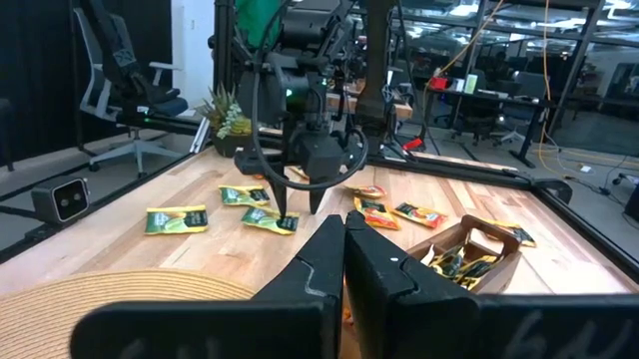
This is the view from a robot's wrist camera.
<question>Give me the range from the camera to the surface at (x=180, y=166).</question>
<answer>24.1 inches</answer>
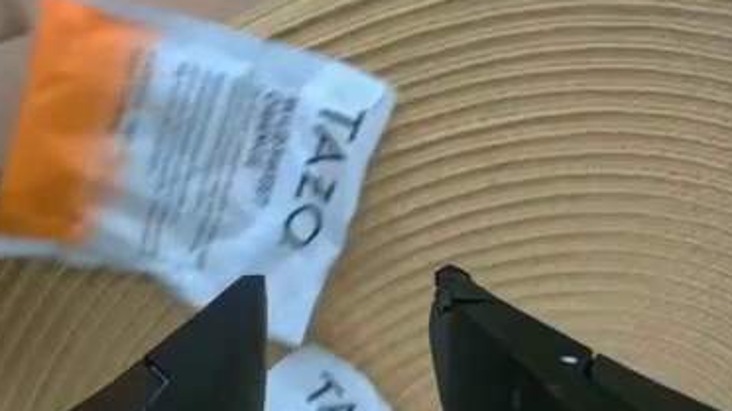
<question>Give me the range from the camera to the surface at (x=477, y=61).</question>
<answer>6.1 inches</answer>
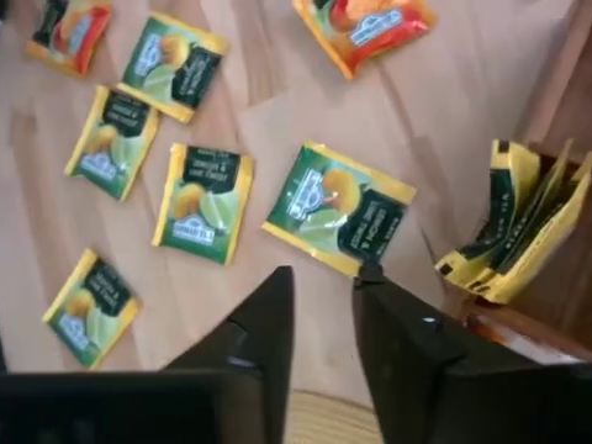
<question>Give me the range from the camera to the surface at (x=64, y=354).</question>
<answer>12.7 inches</answer>
